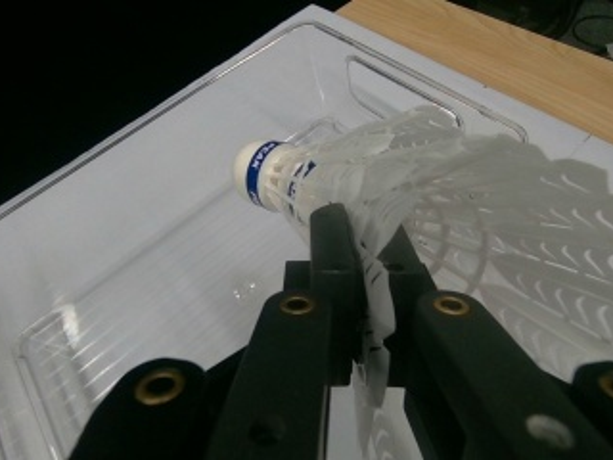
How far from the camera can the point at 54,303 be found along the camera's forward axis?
0.268 metres

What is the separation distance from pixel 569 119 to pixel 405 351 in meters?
0.290

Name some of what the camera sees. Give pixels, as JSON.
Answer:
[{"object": "white shuttlecock", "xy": [408, 173]}, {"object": "clear plastic bin", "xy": [102, 250]}]

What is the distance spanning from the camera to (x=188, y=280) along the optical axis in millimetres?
256

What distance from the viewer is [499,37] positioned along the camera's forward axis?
1.172ft

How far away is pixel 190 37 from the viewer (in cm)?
39.6

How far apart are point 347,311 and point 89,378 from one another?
21.1 cm

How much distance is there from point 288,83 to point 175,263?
0.177m

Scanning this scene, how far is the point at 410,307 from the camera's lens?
7.9 cm

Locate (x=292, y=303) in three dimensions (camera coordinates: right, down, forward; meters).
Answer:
(-0.003, 0.013, 0.076)

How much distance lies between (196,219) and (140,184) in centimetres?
6.3

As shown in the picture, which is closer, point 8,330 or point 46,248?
point 8,330

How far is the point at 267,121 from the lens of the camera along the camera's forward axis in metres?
0.325

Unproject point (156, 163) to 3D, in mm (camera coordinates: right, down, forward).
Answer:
(-115, -51, 323)

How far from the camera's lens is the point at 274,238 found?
0.261 metres

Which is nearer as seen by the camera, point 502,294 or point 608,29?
point 502,294

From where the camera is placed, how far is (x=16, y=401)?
237 millimetres

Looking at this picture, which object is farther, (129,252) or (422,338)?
(129,252)
